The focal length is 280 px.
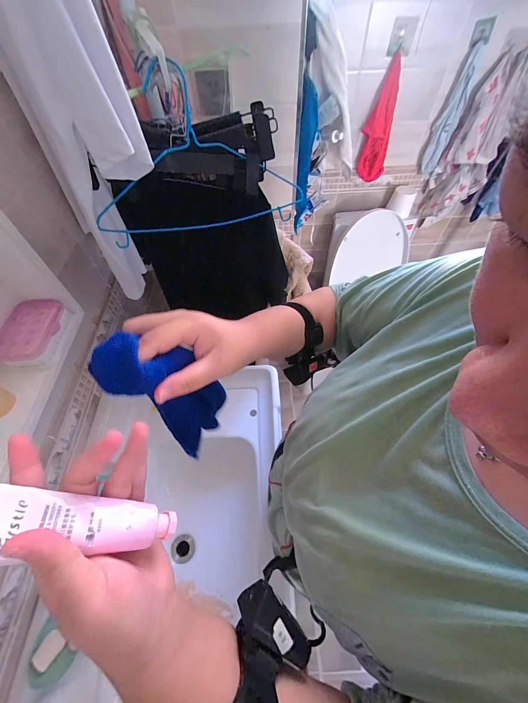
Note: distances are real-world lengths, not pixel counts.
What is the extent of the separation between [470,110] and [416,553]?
1502 millimetres

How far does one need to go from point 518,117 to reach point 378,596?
64.41 inches

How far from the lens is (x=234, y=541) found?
0.76 meters

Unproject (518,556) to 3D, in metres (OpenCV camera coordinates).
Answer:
(0.153, 0.123, 0.169)

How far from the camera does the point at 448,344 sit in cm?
24.9

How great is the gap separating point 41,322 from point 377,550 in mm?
565

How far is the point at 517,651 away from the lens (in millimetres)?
157

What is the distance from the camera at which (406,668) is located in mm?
212

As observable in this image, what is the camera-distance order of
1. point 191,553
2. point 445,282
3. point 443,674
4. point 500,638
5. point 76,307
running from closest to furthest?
point 500,638 < point 443,674 < point 445,282 < point 76,307 < point 191,553

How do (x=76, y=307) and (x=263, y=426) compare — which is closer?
(x=76, y=307)

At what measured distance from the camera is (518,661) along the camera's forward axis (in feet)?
0.51

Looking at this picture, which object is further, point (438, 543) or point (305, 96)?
point (305, 96)

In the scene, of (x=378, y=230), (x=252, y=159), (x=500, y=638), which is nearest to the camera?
(x=500, y=638)

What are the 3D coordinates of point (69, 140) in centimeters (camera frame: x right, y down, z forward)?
(-25.4, -27.5, 36.7)

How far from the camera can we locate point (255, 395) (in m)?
0.81

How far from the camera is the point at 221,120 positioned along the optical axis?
454 mm

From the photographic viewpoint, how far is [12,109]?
51.1 centimetres

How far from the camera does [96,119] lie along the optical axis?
33.5 cm

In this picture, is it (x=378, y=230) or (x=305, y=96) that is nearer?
(x=305, y=96)

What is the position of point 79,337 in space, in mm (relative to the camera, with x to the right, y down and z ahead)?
(-467, -35, 714)

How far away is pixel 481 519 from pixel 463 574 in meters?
0.04

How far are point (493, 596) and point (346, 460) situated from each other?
0.13 m

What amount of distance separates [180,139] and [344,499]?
564mm
